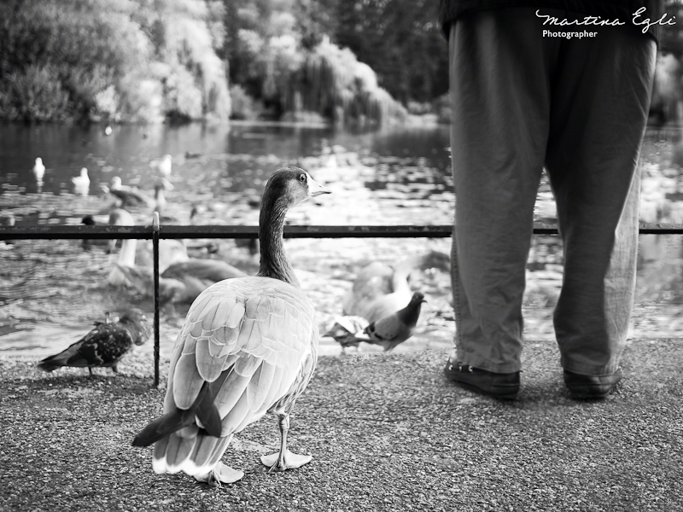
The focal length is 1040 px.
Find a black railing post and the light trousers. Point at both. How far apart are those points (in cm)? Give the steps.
Black railing post: at (155, 287), depth ≈ 231.1 cm
Light trousers: at (582, 169), depth ≈ 215.3 cm
Gap across the image ≈ 94.1 cm
Depth gap = 231.1 - 215.3 = 15.8 cm
Straight-line distance = √(gap across the image² + depth gap²) = √(94.1² + 15.8²) = 95.4 cm
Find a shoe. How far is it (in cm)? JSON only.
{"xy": [483, 381], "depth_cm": 219.4}
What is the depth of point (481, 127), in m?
2.117
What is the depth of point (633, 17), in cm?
207.8
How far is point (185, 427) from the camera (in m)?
1.597
